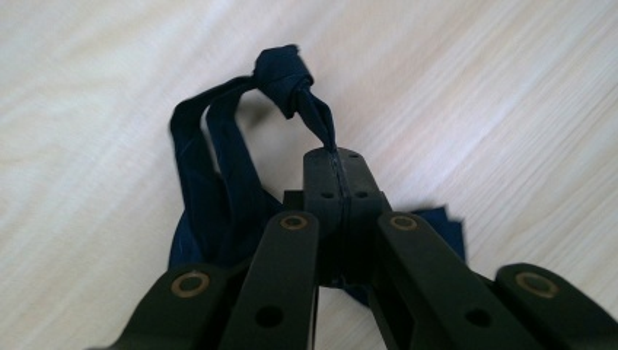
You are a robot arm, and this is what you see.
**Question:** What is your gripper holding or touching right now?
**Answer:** My gripper is pinching a dark blue fabric strap near its knot.

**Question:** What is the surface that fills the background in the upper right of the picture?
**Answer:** It is a pale surface with a light wood-grain pattern.

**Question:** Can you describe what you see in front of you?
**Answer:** I see a pale surface with a light wood grain, and a dark blue piece of fabric with a knotted strap lying on it. My black gripper reaches in from the bottom of the view, with its fingertips closed on part of the strap.

**Question:** quick q: the spot at (465, 213) under 0.085 m from the cam? True or false?
**Answer:** false

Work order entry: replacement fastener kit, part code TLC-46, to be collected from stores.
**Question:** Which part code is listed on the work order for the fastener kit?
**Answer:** The part code listed is TLC-46.

**Question:** Is the spot at (512, 133) nearer to the camera than the dark blue cloth strip at (225, 175), or the other way round? Reply in plain English.
**Answer:** That's the dark blue cloth strip at (225, 175).

